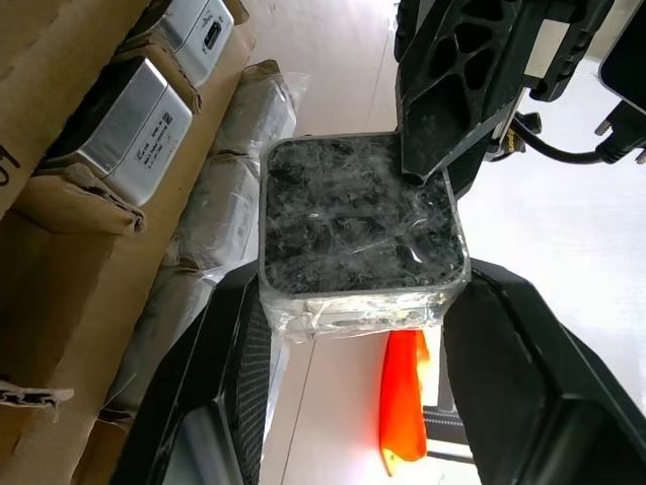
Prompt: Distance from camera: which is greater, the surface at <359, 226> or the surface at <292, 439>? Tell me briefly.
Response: the surface at <292, 439>

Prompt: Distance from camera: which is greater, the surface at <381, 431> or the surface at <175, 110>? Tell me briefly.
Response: the surface at <381, 431>

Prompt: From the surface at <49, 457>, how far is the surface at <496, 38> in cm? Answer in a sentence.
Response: It's about 14.0 centimetres.

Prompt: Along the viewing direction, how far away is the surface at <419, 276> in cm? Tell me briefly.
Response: Roughly 8.1 centimetres.

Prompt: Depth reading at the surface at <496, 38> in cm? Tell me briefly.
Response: Looks like 8.2 centimetres.

